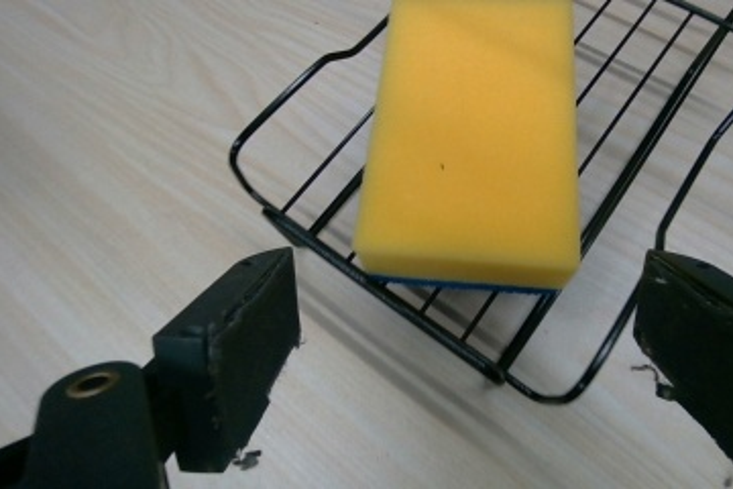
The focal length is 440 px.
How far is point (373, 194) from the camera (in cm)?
13.9
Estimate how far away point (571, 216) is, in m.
0.136
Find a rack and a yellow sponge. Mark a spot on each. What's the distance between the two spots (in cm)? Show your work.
Rack: pixel (450, 312), depth ≈ 19.3 cm
Yellow sponge: pixel (467, 221), depth ≈ 13.5 cm
Difference in the image plane ≈ 3.7 cm
Depth difference = 19.3 - 13.5 = 5.8 cm
Total distance = sqrt(difference in the image plane^2 + depth difference^2) = sqrt(3.7^2 + 5.8^2) = 6.9 cm
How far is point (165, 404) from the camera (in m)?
0.063
